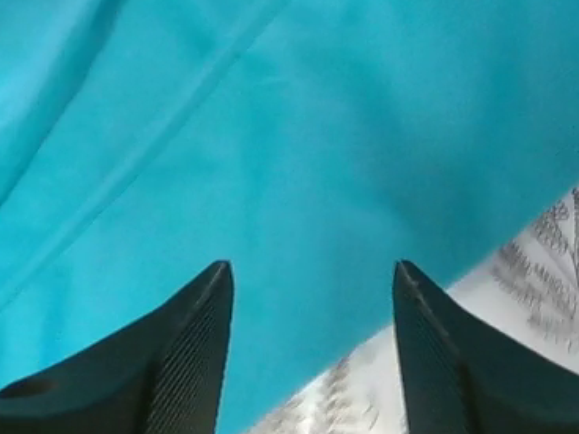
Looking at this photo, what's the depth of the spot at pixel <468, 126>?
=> 18.3 cm.
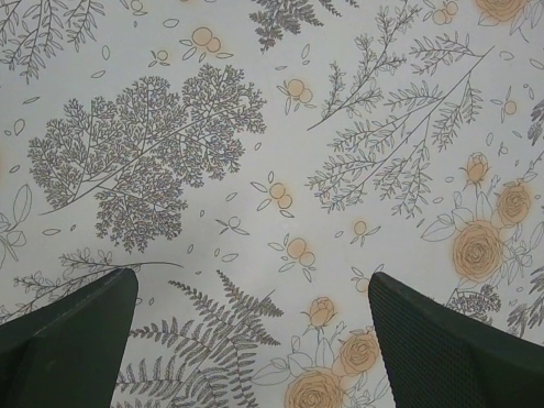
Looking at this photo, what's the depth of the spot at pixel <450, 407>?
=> 8.7 cm.
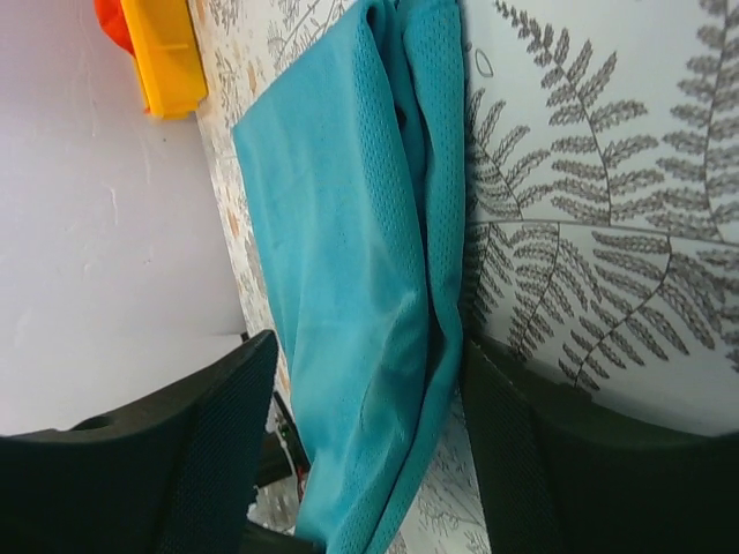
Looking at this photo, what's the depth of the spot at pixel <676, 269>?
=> 8.0 cm.
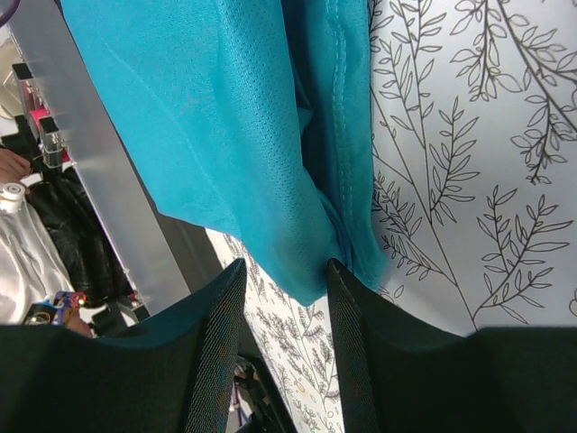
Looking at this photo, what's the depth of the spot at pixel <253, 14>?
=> 9.5 cm.
